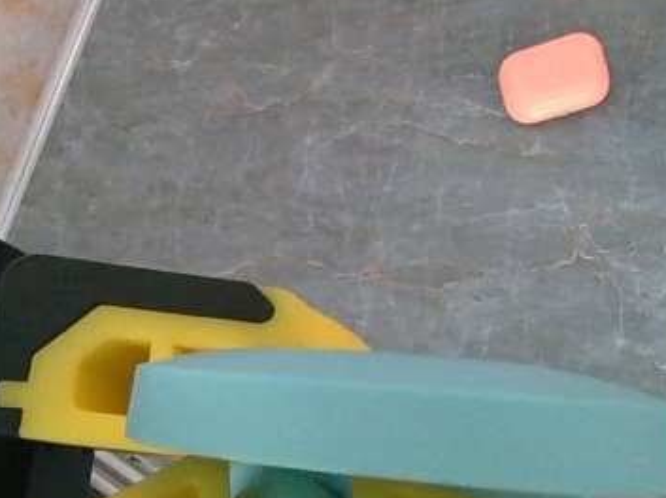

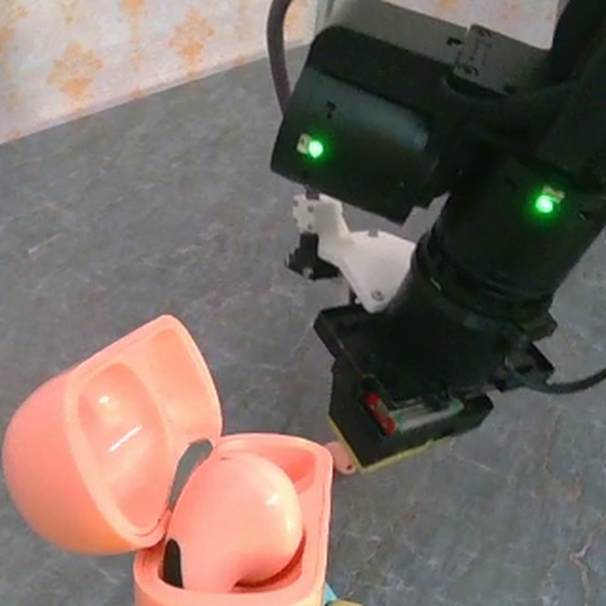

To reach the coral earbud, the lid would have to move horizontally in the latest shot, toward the right.
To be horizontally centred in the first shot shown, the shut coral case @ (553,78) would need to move left.
